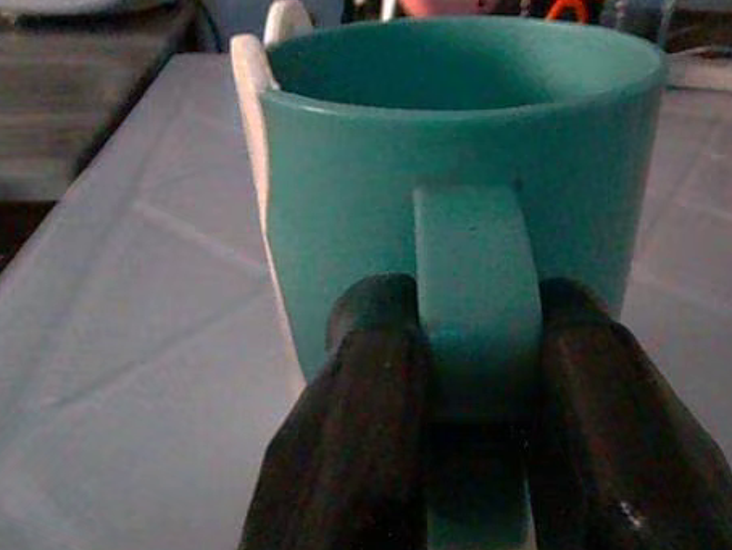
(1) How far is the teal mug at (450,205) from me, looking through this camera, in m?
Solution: The teal mug at (450,205) sits 0.088m from the camera.
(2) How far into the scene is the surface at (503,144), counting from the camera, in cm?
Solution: The surface at (503,144) sits 8.9cm from the camera.
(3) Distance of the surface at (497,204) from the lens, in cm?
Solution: The camera sees the surface at (497,204) at a depth of 8.7cm.
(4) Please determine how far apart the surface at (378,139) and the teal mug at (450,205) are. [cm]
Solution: Measured point to point, the surface at (378,139) and the teal mug at (450,205) are 1.4cm apart.
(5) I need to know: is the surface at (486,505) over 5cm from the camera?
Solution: yep
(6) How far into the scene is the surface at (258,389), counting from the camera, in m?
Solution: The z-distance from the camera to the surface at (258,389) is 0.194m.
